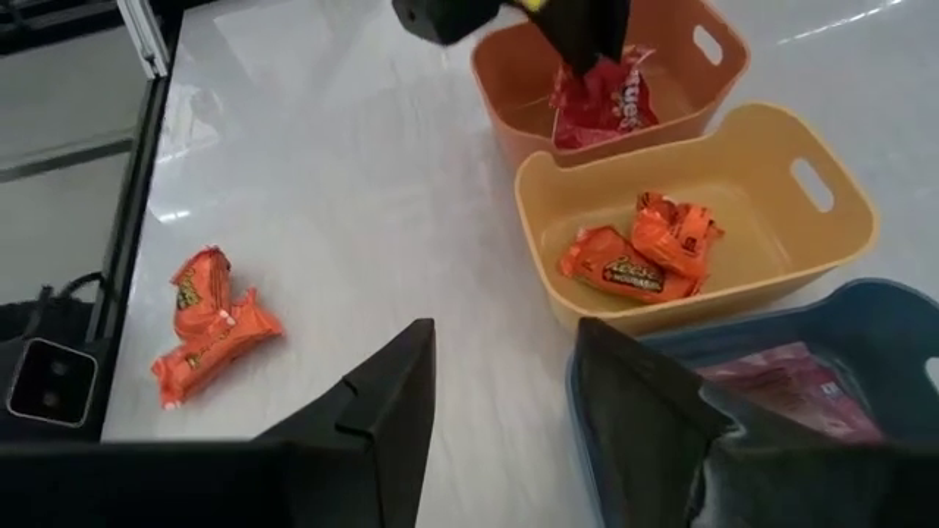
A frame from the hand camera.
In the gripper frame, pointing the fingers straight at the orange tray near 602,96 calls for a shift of 3.1 inches right and 1.9 inches up.
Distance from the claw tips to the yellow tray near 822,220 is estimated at 8.5 inches.
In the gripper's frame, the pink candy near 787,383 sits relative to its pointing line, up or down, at 3.1 inches down.
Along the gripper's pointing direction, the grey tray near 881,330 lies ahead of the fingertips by 3.5 inches.
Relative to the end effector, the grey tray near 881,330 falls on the right.
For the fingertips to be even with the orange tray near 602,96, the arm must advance 9.4 inches.
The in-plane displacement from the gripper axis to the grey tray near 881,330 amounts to 6.8 inches right and 1.8 inches down.
